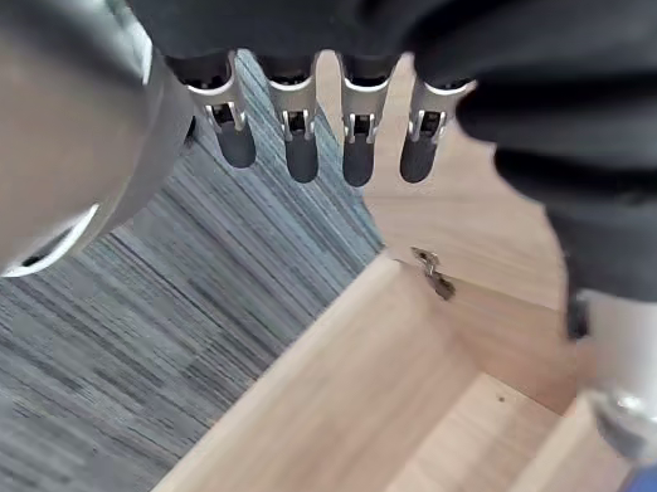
Input: I'd like the distance from the camera to the surface at (97, 267). Use centimetres. Number only.
Output: 56.2
Input: I'd like the distance from the camera to the surface at (164, 96). Use centimetres. Number only.
Output: 15.0
Input: I'd like the distance from the camera to the surface at (618, 456). Use centimetres. Number only.
Output: 34.6
Input: I'd like the distance from the camera to the surface at (296, 393). Use centimetres. Number only.
Output: 64.9
Input: I'd like the distance from the camera to the surface at (453, 340). Use centimetres. Number only.
Output: 75.2
Input: I'd like the distance from the camera to the surface at (570, 290). Use centimetres. Number only.
Output: 6.0
Input: Depth of the surface at (116, 5) from the viewer (centimetres)? Number only.
Output: 13.7
